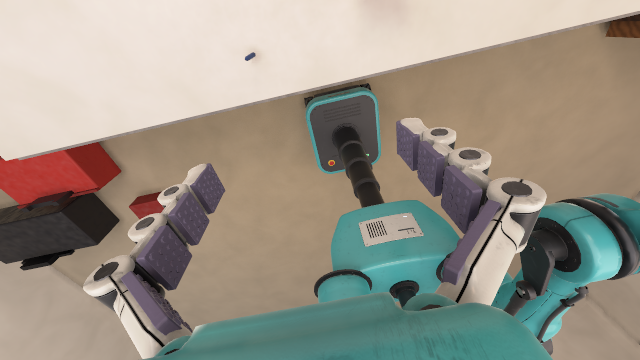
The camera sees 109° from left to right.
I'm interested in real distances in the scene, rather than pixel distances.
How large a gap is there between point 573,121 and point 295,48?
2.410 m

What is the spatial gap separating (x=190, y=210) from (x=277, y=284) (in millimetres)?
3080

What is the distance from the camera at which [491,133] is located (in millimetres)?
1912

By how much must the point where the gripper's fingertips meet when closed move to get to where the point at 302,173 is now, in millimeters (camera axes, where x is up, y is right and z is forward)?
(42, -142, 1856)

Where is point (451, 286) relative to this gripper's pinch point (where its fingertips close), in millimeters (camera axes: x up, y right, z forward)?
(-43, 44, -87)

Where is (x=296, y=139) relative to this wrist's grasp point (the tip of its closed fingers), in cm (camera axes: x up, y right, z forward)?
(30.4, -17.5, 167.7)

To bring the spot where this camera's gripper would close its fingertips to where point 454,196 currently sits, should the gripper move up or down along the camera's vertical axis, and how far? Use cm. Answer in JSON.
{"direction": "down", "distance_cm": 2.1}

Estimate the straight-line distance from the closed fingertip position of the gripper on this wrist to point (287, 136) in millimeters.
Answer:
1707

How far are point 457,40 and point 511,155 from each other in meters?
1.701

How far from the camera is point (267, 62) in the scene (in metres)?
0.855

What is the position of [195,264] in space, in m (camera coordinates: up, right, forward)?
(-0.935, -1.377, 2.570)

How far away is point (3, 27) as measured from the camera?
2.457ft

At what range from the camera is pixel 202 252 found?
8.106 ft

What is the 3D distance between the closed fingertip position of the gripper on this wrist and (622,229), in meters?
0.364

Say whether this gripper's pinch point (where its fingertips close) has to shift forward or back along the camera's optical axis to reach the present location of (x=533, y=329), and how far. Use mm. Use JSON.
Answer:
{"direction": "forward", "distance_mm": 260}

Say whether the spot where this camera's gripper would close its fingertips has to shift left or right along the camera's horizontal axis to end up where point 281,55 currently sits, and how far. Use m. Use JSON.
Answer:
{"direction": "left", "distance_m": 0.131}

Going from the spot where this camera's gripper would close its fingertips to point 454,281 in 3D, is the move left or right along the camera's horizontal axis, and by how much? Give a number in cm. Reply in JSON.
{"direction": "right", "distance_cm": 4.4}

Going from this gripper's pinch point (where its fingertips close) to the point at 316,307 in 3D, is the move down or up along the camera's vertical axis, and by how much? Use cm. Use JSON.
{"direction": "down", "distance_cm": 4.1}

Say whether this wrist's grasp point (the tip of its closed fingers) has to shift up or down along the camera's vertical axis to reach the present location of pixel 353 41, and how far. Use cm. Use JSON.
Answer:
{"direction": "up", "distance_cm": 48.4}

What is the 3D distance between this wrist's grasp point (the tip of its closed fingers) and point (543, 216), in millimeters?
350
